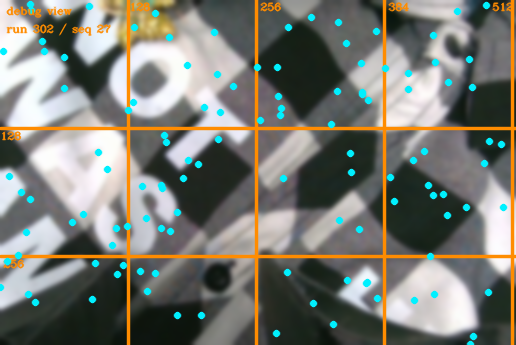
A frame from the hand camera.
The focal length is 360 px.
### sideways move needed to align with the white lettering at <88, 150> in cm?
left by 4.4cm

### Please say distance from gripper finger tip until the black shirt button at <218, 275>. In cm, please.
1.6cm

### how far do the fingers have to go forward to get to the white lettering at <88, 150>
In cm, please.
3.6cm

